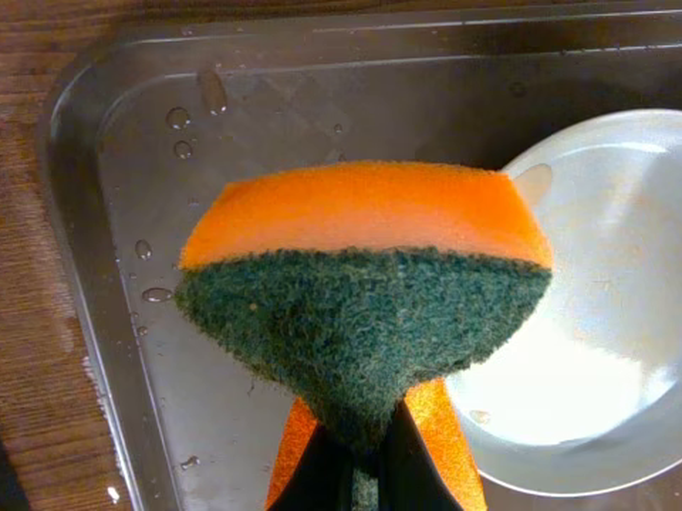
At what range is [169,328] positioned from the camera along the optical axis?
0.206m

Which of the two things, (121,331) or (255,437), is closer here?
(121,331)

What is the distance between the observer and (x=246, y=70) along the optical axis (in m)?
0.178

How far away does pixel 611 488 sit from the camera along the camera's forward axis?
0.233 meters

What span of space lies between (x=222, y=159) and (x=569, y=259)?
0.161m

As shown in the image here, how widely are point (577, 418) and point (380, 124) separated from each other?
0.186 meters

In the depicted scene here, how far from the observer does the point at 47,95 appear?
0.175 metres

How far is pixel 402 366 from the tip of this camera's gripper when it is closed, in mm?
25

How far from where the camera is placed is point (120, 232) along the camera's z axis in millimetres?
193

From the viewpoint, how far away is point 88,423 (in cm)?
21.9

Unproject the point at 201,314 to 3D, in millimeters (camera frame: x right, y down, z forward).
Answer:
(-22, 9, 74)

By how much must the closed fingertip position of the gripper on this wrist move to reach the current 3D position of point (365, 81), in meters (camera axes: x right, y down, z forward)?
(0.005, -0.103, 0.087)

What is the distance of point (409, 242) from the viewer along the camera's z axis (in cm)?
6.8

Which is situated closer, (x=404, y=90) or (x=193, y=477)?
(x=404, y=90)

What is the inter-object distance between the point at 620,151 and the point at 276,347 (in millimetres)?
188

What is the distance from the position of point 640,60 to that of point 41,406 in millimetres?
303

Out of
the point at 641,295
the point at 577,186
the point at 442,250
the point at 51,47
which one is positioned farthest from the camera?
the point at 641,295

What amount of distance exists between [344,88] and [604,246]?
0.140 meters

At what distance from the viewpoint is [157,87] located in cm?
17.8

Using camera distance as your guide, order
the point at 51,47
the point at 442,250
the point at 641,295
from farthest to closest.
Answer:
the point at 641,295 → the point at 51,47 → the point at 442,250

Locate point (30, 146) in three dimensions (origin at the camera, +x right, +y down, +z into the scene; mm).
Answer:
(-118, -42, 183)

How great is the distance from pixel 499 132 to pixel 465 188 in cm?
13.1

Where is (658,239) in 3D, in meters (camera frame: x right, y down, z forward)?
(0.152, -0.008, 0.210)

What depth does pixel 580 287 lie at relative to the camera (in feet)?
0.702

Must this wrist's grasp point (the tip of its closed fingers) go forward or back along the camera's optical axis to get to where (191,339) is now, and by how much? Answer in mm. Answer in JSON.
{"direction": "forward", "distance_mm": 114}

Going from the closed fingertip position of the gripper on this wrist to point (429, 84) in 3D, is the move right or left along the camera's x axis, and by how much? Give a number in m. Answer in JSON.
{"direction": "right", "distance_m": 0.031}
